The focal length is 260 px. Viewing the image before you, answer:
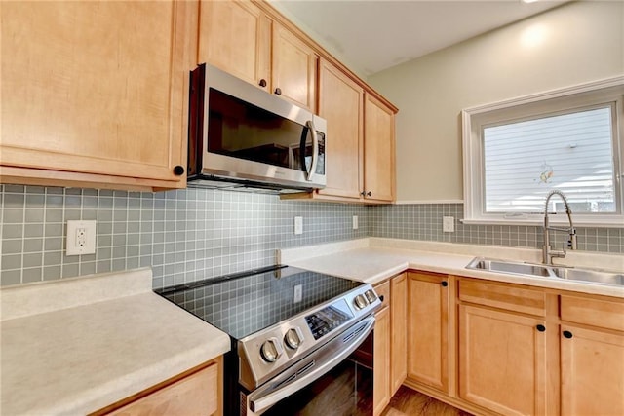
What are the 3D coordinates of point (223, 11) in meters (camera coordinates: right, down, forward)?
(-0.37, -0.82, 1.10)

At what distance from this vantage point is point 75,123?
2.40 ft

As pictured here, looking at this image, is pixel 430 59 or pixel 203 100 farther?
pixel 430 59

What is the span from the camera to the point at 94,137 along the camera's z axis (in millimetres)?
763

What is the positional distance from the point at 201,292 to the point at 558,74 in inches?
104

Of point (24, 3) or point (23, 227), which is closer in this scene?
point (24, 3)

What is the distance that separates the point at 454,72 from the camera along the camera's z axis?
2.23 metres

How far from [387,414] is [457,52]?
2.78 m

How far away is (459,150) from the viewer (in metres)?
2.20

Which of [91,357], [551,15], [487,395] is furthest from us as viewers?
[551,15]

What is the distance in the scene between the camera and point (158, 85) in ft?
2.92

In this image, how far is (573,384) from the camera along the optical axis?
1.32 m

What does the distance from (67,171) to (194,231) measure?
62 cm

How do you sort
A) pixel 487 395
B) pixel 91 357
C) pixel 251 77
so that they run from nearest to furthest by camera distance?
pixel 91 357 < pixel 251 77 < pixel 487 395

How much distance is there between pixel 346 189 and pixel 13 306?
1597 mm

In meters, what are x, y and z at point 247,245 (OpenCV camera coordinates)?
(-0.38, 0.22, 1.54)

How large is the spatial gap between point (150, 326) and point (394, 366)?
1.48 m

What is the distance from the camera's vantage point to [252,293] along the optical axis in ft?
3.83

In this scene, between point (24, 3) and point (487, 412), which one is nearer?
point (24, 3)

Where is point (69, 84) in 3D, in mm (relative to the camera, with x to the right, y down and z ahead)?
(-664, -340, 721)

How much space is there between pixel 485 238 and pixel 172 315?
2176 millimetres

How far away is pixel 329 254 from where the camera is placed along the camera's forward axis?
209 cm

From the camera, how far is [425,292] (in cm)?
175
